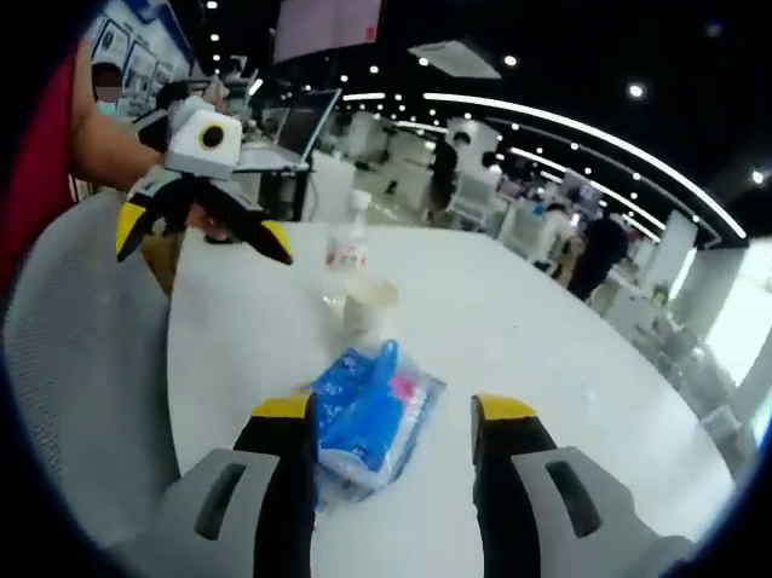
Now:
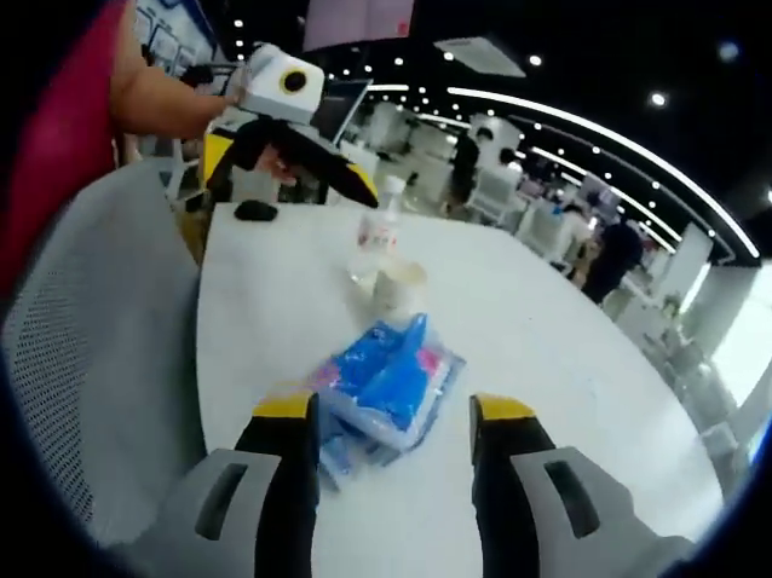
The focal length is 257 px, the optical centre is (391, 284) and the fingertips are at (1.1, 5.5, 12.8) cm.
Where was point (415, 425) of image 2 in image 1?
[389, 460]
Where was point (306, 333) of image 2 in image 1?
[275, 362]
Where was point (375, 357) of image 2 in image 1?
[345, 389]
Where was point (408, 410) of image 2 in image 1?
[381, 445]
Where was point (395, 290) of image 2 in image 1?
[364, 314]
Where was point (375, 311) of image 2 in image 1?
[346, 336]
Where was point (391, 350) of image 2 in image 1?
[362, 380]
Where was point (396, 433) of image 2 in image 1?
[367, 473]
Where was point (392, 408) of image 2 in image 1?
[364, 444]
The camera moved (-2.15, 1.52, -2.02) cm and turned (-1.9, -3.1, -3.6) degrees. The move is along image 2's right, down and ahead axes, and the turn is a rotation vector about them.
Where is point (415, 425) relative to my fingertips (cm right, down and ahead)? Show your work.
Same point in image 1: (389, 460)
Lens distortion: too large to triangulate
Depth by eye: about 19.1 cm
Right of the camera: about 2.0 cm
Down from the camera: about 11.7 cm
From the fingertips = (right, down, depth) - fingertips = (2.0, 11.7, 19.1) - (1.1, 5.5, 12.8) = (0.9, 6.2, 6.3) cm
Would closing now pinch that exact spot? no
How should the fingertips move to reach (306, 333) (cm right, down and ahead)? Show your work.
Same point in image 1: (275, 362)
Lens distortion: too large to triangulate
Depth by eye: about 30.1 cm
Right of the camera: about -10.5 cm
Down from the camera: about 5.9 cm
From the fingertips = (right, down, depth) - fingertips = (-10.5, 5.9, 30.1) - (1.1, 5.5, 12.8) = (-11.6, 0.4, 17.3) cm
Would closing now pinch that exact spot? no
